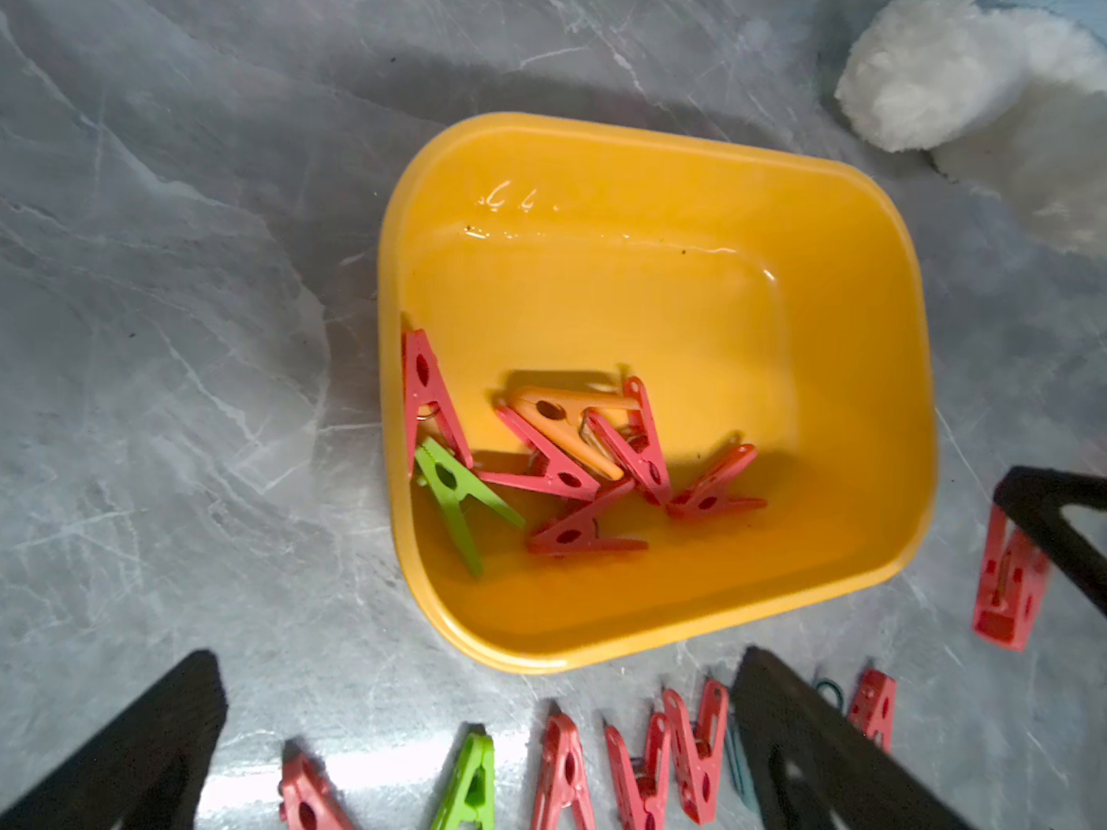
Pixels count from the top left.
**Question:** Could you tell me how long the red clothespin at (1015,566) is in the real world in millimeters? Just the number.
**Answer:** 37

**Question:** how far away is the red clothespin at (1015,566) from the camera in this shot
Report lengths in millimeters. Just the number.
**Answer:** 162

